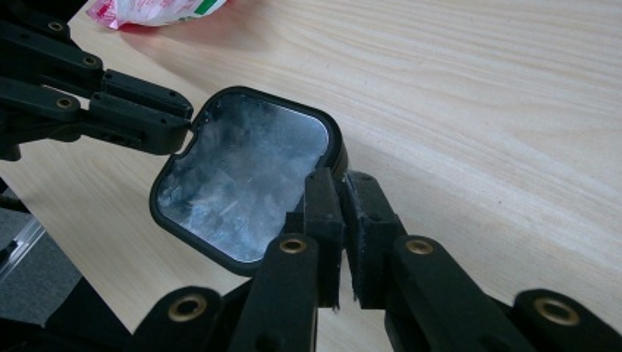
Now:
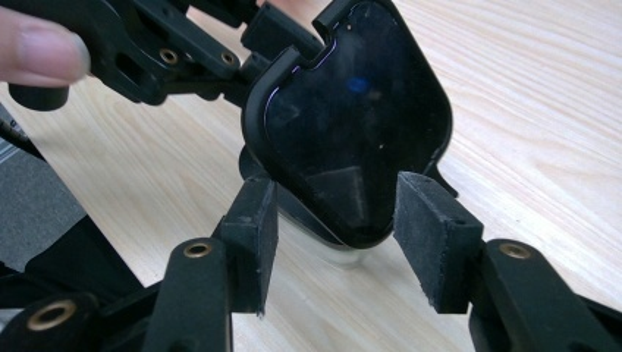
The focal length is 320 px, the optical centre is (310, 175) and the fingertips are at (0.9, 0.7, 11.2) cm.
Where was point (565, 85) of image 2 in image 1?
[537, 36]
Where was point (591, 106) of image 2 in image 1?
[571, 52]
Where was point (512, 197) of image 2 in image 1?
[490, 176]
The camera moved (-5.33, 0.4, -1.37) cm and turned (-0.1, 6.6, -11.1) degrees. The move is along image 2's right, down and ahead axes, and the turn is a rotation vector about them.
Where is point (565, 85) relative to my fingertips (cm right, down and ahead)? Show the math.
Same point in image 1: (537, 36)
Lens distortion: small
Corrected for the turn = (537, 36) rotated by (0.1, -6.6, 11.1) degrees = (506, 85)
Shift in x = 506 - 565 = -59 px
Pixels from centre = 506 - 310 = 196 px
Depth = (focal length × move right - pixels from centre × move ahead) / shift = (320 × (-5.33) - 196 × (-1.37)) / (-59) = (-1705.6 - (-268.52)) / (-59) = -1437.08 / (-59) = 24.4 cm
Right of the camera ≈ 19.7 cm
Down from the camera ≈ -6.9 cm
From the fingertips = (right, down, depth) - fingertips = (19.7, -6.9, 24.4) - (0.9, 0.7, 11.2) = (18.8, -7.6, 13.2) cm
Between the fingers? no
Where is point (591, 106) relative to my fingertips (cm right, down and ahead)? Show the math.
Same point in image 1: (571, 52)
Lens distortion: small
Corrected for the turn = (571, 52) rotated by (0.1, -6.6, 11.1) degrees = (532, 106)
Shift in x = 532 - 591 = -59 px
Pixels from centre = 532 - 310 = 222 px
Depth = (focal length × move right - pixels from centre × move ahead) / shift = (320 × (-5.33) - 222 × (-1.37)) / (-59) = (-1705.6 - (-304.14)) / (-59) = -1401.46 / (-59) = 23.8 cm
Right of the camera ≈ 21.1 cm
Down from the camera ≈ -5.2 cm
From the fingertips = (right, down, depth) - fingertips = (21.1, -5.2, 23.8) - (0.9, 0.7, 11.2) = (20.2, -5.9, 12.6) cm
Between the fingers? no
